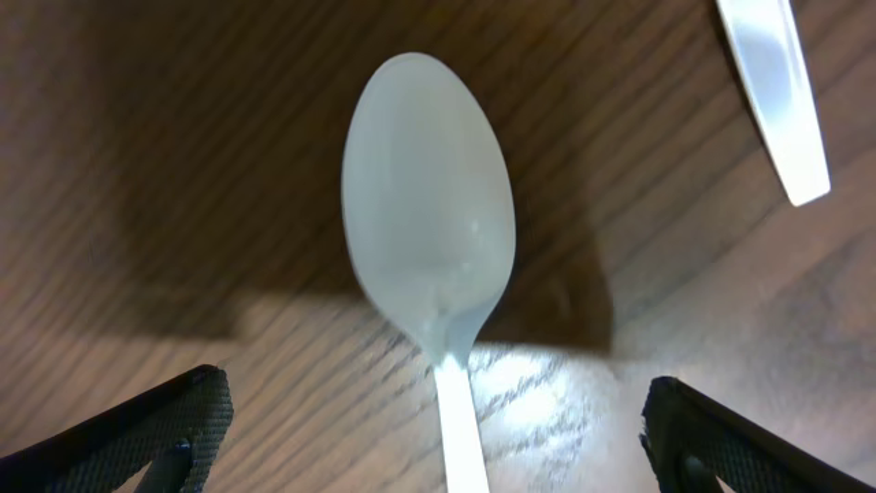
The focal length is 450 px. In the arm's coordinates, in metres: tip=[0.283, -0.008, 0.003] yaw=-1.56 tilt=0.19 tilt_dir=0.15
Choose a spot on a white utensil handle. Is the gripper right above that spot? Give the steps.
White utensil handle: at (463, 453)
Spot straight below the gripper: (435, 368)
Error right in the image ≈ 0.008 m
Error up in the image ≈ -0.026 m
Image right, in the arm's axes = (cos(yaw), sin(yaw)) = (cos(-1.56), sin(-1.56)) = (0.011, -1.000)
Image up, in the arm's axes = (-sin(yaw), cos(yaw)) = (1.000, 0.011)
Move = error right × image right + error up × image up = 0.008 × (0.011, -1.000) + (-0.026) × (1.000, 0.011) = (-0.026, -0.008) m
New position = tip + move = (0.283, -0.008) + (-0.026, -0.008) = (0.257, -0.016) m
Distance to move = √((-0.026)² + (-0.008)²) = 0.027 m
Lined up (within 0.02 m)? 0.027 ≥ 0.02, so no
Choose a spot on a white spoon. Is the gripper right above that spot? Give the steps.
White spoon: at (427, 186)
Spot straight below the gripper: (435, 368)
Error right in the image ≈ -0.002 m
Error up in the image ≈ 0.045 m
Image right, in the arm's axes = (cos(yaw), sin(yaw)) = (cos(-1.56), sin(-1.56)) = (0.011, -1.000)
Image up, in the arm's axes = (-sin(yaw), cos(yaw)) = (1.000, 0.011)
Move = error right × image right + error up × image up = -0.002 × (0.011, -1.000) + 0.045 × (1.000, 0.011) = (0.045, 0.002) m
New position = tip + move = (0.283, -0.008) + (0.045, 0.002) = (0.328, -0.006) m
Distance to move = √(0.045² + 0.002²) = 0.045 m
Lined up (within 0.02 m)? 0.045 ≥ 0.02, so no
